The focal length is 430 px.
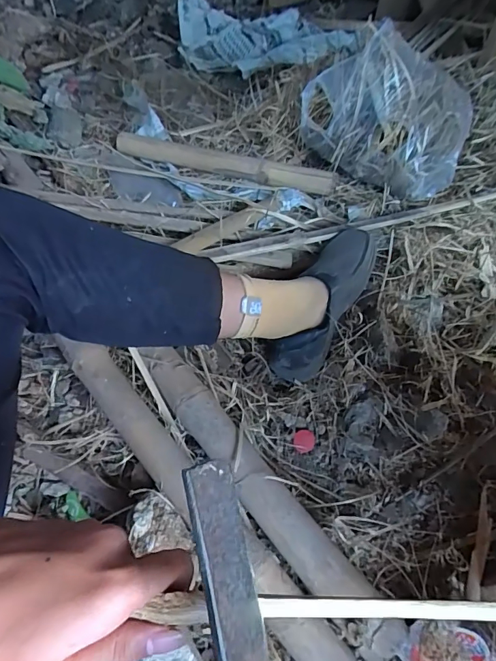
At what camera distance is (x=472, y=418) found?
60.8cm

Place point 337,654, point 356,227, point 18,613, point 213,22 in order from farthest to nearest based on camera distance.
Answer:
point 213,22, point 356,227, point 337,654, point 18,613

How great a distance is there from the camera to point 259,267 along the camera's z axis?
2.243 ft

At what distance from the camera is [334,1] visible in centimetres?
131.1

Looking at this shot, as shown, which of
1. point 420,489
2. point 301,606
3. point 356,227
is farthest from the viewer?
point 356,227

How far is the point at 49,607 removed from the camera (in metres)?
0.178

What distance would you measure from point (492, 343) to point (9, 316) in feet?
2.097

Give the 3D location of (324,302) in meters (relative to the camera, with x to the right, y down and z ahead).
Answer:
(0.108, -0.040, 0.601)

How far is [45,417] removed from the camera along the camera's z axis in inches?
22.46

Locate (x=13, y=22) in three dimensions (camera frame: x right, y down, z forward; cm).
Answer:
(-61.1, -80.3, 111.7)

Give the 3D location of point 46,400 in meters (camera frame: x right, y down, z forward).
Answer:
(-0.274, 0.095, 0.582)

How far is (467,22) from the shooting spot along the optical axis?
3.884ft

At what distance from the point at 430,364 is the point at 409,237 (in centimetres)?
21.3

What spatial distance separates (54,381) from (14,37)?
1.020 metres

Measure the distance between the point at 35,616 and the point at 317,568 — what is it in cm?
33.9

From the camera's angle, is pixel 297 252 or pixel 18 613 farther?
pixel 297 252

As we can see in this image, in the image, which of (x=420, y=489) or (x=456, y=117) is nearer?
(x=420, y=489)

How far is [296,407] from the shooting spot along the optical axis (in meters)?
0.599

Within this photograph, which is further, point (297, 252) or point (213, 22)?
point (213, 22)

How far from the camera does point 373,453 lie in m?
0.574

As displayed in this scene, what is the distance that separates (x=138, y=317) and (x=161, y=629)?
321 millimetres

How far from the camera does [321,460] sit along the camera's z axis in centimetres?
58.2

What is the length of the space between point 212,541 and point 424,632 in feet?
1.244
